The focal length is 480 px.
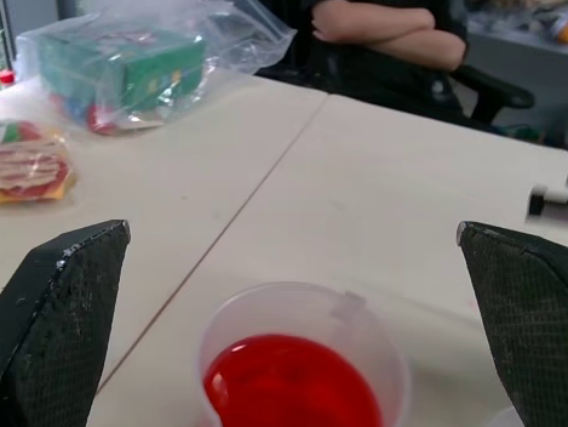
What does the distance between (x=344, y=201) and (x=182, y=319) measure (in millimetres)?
221

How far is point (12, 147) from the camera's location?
42.1cm

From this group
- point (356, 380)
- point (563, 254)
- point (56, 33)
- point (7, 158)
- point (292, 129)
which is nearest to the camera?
point (563, 254)

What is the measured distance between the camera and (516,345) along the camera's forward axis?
0.085 metres

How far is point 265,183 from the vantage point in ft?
1.638

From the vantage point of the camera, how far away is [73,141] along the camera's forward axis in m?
0.509

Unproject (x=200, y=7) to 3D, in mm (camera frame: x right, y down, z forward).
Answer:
(-115, -283, 643)

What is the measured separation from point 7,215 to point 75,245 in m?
0.382

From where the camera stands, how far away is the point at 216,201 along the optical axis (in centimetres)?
46.0

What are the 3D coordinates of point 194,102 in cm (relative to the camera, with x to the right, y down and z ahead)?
(-11.9, -14.7, 62.4)

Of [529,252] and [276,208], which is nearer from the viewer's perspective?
[529,252]

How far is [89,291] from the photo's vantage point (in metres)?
0.078

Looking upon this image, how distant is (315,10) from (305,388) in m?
0.923

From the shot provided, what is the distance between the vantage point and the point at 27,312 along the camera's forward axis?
2.40 inches

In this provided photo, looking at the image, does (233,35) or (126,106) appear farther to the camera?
(233,35)

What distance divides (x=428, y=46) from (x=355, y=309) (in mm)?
895

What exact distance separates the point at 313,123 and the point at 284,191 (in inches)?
7.00

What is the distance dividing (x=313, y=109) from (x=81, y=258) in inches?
24.57

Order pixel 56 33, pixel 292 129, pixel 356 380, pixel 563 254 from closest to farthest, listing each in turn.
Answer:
pixel 563 254
pixel 356 380
pixel 56 33
pixel 292 129

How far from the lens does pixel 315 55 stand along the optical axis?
1062 mm

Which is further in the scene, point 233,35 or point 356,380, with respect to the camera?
point 233,35

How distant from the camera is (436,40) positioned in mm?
995

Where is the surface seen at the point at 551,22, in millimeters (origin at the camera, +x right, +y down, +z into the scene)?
(767, -549, 1402)
